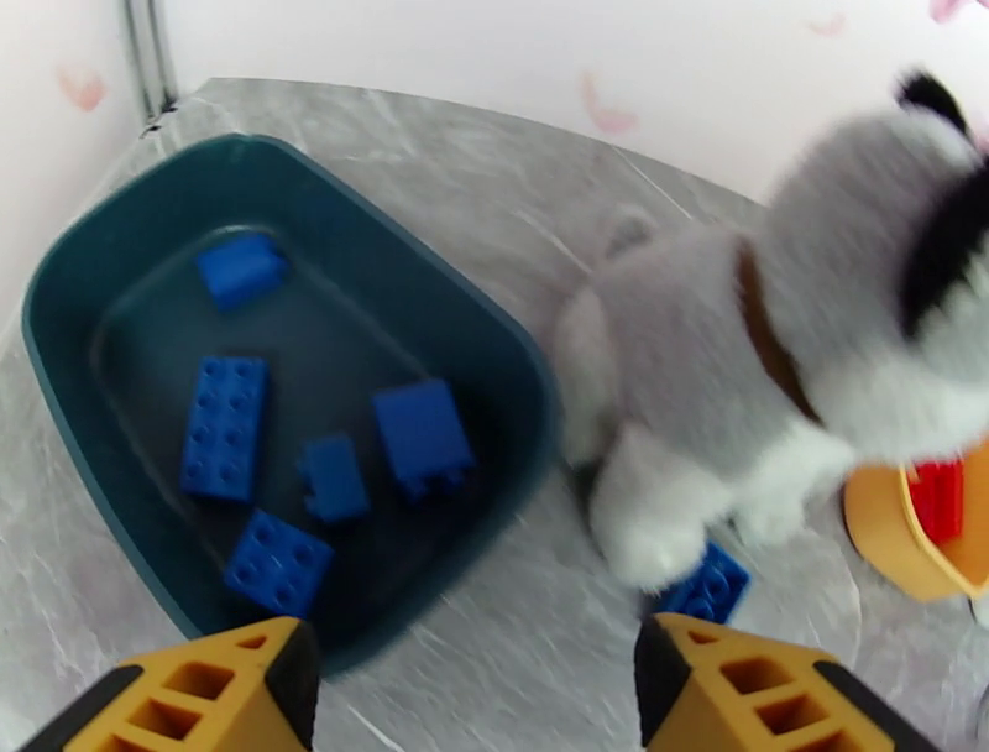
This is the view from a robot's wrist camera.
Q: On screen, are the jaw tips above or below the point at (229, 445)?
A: below
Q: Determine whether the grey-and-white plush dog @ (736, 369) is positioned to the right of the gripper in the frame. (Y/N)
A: Y
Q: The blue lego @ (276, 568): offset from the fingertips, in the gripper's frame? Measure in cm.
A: left 7.3 cm, down 4.7 cm, forward 6.0 cm
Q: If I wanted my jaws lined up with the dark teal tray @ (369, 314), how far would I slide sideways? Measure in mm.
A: left 57 mm
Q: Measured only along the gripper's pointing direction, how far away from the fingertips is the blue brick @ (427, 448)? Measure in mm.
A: 113 mm
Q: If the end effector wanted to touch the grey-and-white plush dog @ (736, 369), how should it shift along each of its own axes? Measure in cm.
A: right 7.8 cm, up 2.2 cm, forward 7.5 cm
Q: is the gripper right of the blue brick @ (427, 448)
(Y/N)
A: Y
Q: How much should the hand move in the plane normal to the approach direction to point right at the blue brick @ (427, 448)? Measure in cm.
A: left 2.2 cm, down 3.0 cm
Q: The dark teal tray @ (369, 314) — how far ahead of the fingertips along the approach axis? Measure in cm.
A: 18.7 cm
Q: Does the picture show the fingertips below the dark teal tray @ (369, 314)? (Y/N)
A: Y
